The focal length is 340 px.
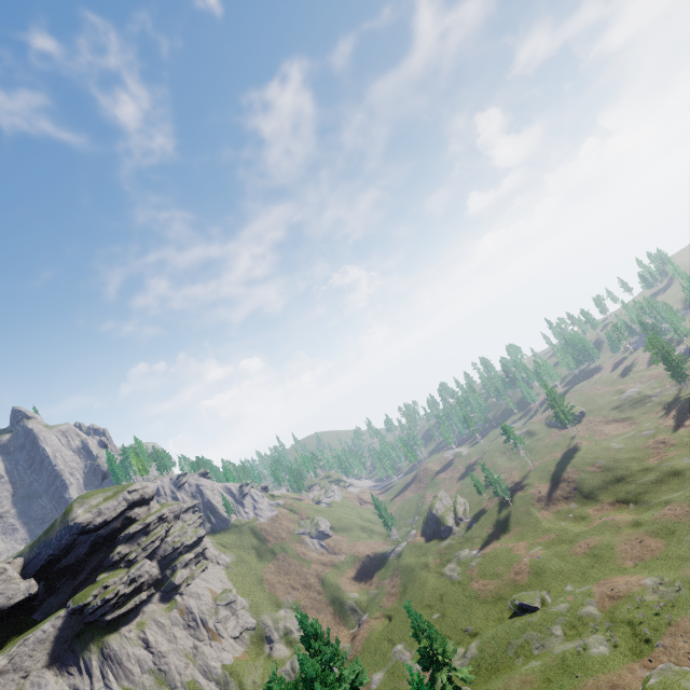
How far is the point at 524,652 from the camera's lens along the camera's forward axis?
3750 centimetres

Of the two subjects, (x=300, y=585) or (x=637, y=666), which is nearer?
(x=637, y=666)

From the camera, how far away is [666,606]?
32031 millimetres

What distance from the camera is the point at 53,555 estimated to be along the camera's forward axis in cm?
6116

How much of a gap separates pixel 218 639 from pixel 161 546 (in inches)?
822

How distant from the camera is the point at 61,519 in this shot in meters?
64.5

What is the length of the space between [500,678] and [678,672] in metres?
20.4

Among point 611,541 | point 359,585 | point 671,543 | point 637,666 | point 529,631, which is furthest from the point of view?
point 359,585

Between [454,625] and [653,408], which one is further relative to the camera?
[653,408]

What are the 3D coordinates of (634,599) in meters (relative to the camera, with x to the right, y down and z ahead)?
(29.66, 26.12, 35.34)

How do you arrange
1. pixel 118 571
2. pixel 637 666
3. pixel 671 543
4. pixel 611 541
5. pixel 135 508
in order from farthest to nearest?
pixel 135 508
pixel 118 571
pixel 611 541
pixel 671 543
pixel 637 666

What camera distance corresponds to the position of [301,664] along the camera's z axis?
29078mm

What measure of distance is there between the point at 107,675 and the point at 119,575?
13.7 m

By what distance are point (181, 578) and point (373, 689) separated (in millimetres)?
43048

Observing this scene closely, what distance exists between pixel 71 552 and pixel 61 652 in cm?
1442

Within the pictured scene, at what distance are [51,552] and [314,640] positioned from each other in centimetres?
5546

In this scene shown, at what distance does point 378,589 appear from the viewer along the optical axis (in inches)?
2820

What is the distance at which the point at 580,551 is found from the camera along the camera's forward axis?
50.0 metres

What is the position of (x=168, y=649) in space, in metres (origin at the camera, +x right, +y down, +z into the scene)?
(-30.37, 52.47, 59.44)

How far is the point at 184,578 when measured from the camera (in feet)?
230

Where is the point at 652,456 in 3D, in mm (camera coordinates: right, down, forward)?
(54897, 19902, 61531)

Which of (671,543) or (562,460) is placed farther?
(562,460)

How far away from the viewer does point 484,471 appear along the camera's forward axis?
72.1 metres
